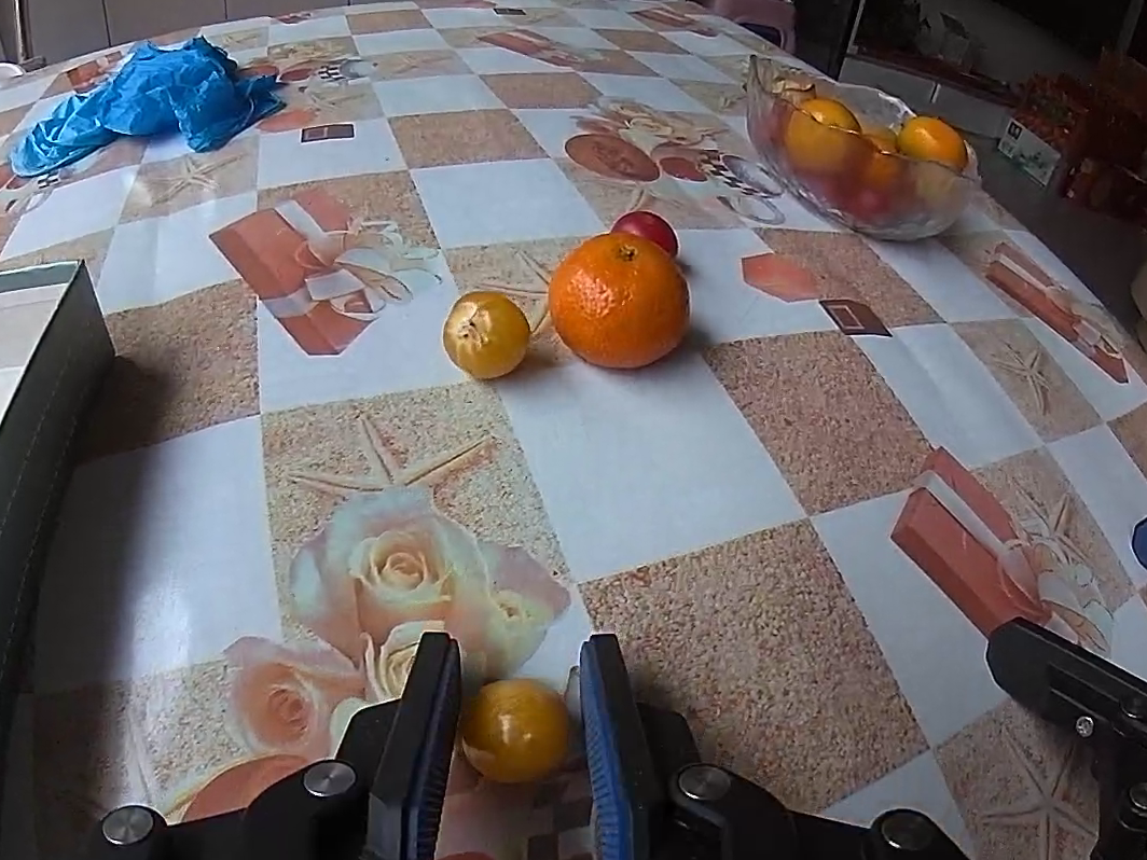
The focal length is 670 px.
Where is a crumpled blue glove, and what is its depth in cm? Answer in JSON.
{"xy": [147, 105], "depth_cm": 26.1}
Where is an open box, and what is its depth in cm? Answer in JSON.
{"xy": [8, 438], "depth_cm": 11.6}
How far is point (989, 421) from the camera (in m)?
0.195
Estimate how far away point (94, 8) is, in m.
0.969
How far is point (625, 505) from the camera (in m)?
0.159
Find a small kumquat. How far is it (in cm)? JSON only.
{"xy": [514, 729], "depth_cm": 11.1}
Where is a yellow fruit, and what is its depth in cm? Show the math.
Position in the image: (486, 332)
Opposite edges: (454, 303), (517, 366)
Size in pixels = √((517 - 454)² + (366 - 303)²) = 89 px
True size ≈ 2.4 cm
Distance from the camera = focal length · true size / size in pixels = 670 · 2.4 / 89 = 18.1 cm
